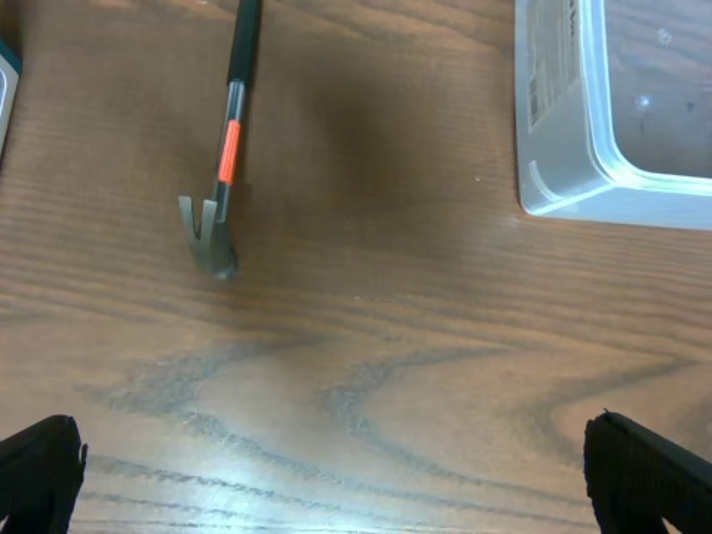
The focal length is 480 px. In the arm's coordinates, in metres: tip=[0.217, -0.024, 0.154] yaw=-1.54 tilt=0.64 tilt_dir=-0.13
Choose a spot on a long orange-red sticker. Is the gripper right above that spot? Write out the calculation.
Long orange-red sticker: pixel (230, 153)
Where the gripper would land: (308, 383)
Error right in the image ≈ -0.042 m
Error up in the image ≈ 0.115 m
Image right, in the arm's axes = (cos(yaw), sin(yaw)) = (cos(-1.54), sin(-1.54)) = (0.031, -1.000)
Image up, in the arm's axes = (-sin(yaw), cos(yaw)) = (1.000, 0.031)
Move = error right * image right + error up * image up = -0.042 * (0.031, -1.000) + 0.115 * (1.000, 0.031) = (0.114, 0.046) m
Goal = tip + move = (0.217, -0.024) + (0.114, 0.046) = (0.331, 0.022) m
Distance to move = sqrt(0.114^2 + 0.046^2) = 0.123 m
Lined up (within 0.02 m)? 0.123 >= 0.02, so no
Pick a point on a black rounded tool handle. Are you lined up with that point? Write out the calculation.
Black rounded tool handle: pixel (246, 67)
Where the gripper would land: (308, 383)
Error right in the image ≈ -0.038 m
Error up in the image ≈ 0.171 m
Image right, in the arm's axes = (cos(yaw), sin(yaw)) = (cos(-1.54), sin(-1.54)) = (0.031, -1.000)
Image up, in the arm's axes = (-sin(yaw), cos(yaw)) = (1.000, 0.031)
Move = error right * image right + error up * image up = -0.038 * (0.031, -1.000) + 0.171 * (1.000, 0.031) = (0.170, 0.043) m
Goal = tip + move = (0.217, -0.024) + (0.170, 0.043) = (0.387, 0.019) m
Distance to move = sqrt(0.170^2 + 0.043^2) = 0.175 m
Lined up (within 0.02 m)? 0.175 >= 0.02, so no
